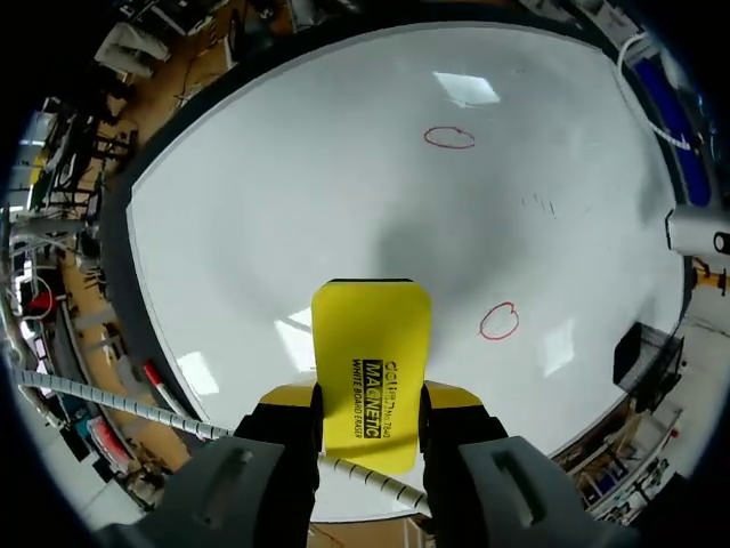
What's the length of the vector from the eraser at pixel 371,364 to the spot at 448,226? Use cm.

13.0

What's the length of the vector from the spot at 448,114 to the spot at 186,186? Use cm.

26.5

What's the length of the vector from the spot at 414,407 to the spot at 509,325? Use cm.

14.0

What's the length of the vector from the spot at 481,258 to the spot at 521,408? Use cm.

17.1

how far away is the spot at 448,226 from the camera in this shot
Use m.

0.177

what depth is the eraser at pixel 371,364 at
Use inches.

3.5

